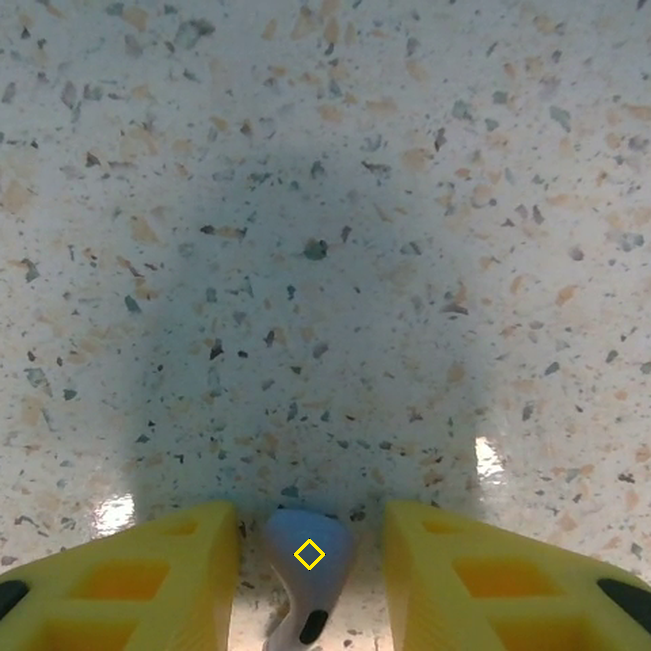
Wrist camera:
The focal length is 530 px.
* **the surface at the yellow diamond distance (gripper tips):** 7 millimetres
